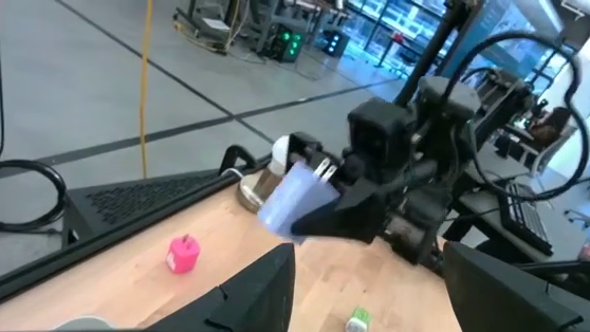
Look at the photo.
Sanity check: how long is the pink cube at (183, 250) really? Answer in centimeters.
5.2 centimeters.
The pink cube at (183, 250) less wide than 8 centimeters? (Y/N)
Y.
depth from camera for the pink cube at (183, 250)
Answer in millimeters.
466 millimeters.
